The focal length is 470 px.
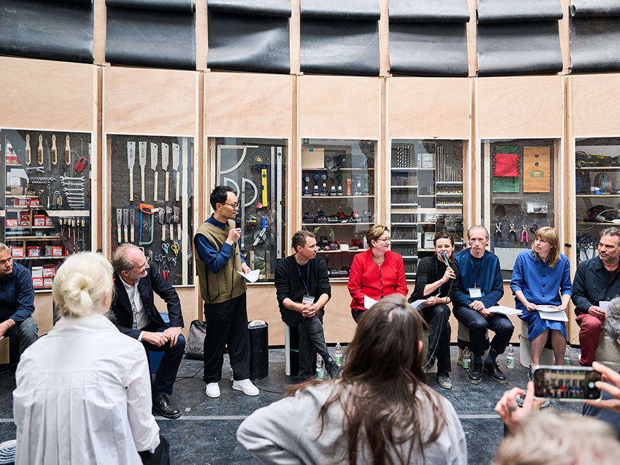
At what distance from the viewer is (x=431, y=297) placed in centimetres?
413

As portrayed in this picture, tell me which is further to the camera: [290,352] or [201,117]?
[201,117]

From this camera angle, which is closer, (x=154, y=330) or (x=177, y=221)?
(x=154, y=330)

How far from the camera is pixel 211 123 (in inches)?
199

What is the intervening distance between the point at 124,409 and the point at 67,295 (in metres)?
0.44

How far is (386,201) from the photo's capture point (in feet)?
17.4

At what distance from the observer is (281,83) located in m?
5.11

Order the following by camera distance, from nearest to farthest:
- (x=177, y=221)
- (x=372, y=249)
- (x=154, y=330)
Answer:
(x=154, y=330) → (x=372, y=249) → (x=177, y=221)

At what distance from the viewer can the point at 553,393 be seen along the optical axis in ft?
4.09

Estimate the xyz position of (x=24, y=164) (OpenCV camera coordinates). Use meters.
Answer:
(-2.87, -0.69, 4.71)

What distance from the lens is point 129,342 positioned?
1639 mm

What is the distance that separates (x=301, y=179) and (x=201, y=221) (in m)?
1.19

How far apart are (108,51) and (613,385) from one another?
5.20 metres

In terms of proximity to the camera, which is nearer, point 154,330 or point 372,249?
point 154,330

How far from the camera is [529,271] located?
4341 millimetres

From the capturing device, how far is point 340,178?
542cm

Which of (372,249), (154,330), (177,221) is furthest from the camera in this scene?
(177,221)

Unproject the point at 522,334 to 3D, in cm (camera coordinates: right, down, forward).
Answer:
(203, 98, 448)

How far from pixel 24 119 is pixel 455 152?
4565mm

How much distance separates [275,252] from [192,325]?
119cm

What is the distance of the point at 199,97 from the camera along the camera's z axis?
5.06 m

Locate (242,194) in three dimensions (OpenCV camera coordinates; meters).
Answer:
(-0.76, -0.43, 5.26)

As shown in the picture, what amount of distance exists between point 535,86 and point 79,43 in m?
4.91
